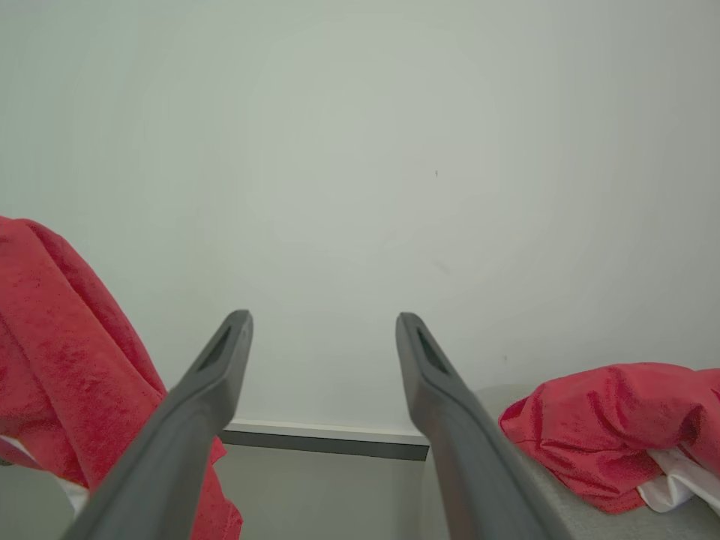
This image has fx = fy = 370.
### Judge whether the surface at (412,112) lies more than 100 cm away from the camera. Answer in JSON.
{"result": false}

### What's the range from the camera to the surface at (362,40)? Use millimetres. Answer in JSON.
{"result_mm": 586}

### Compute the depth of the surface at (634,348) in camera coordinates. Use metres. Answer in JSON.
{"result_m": 0.685}

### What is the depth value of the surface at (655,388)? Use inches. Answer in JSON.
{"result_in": 11.2}

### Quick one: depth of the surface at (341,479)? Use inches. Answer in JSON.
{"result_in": 28.5}

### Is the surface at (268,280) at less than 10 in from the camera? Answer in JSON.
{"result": false}

